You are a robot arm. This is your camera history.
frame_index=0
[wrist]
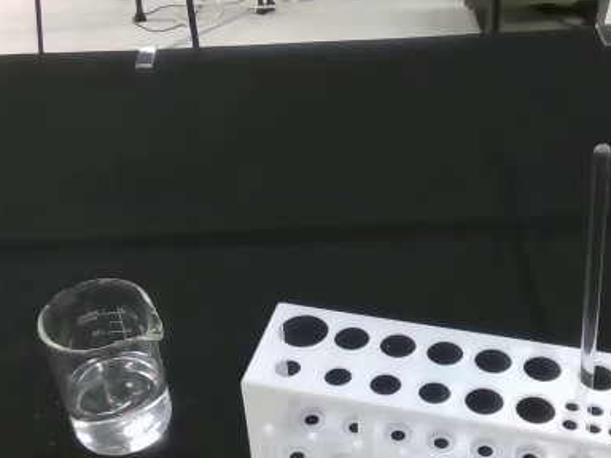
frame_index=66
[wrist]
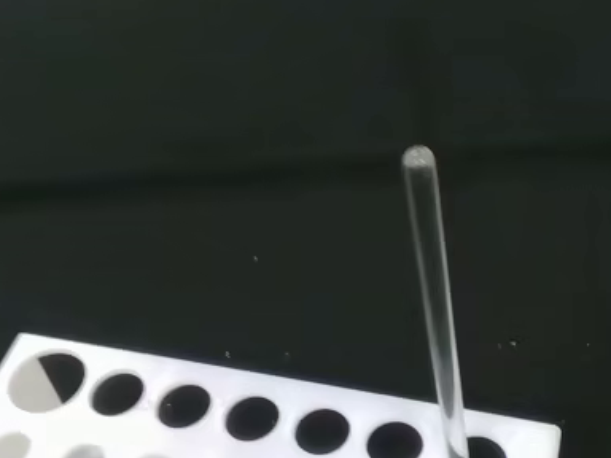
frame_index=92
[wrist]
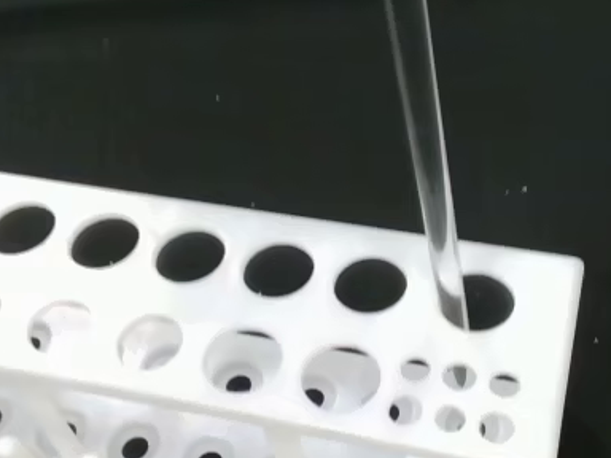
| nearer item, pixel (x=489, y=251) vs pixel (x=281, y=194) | pixel (x=489, y=251) |
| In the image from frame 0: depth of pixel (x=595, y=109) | 93.4 cm |
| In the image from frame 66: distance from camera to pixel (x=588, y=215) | 54.9 cm |
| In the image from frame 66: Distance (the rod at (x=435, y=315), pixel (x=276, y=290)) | 26.1 cm |
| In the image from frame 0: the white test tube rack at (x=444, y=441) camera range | 53.7 cm |
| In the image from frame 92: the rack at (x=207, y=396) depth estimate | 26.5 cm |
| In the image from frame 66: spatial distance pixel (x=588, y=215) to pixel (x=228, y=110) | 24.3 cm |
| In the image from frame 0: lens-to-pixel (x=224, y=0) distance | 305.2 cm |
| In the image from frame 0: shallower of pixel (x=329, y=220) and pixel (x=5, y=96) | pixel (x=329, y=220) |
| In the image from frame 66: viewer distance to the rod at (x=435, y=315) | 27.9 cm |
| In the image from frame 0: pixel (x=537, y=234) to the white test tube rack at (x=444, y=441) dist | 29.7 cm |
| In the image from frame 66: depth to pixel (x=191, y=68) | 68.1 cm |
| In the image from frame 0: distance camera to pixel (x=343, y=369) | 56.4 cm |
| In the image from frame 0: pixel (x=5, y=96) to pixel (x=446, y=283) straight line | 51.9 cm |
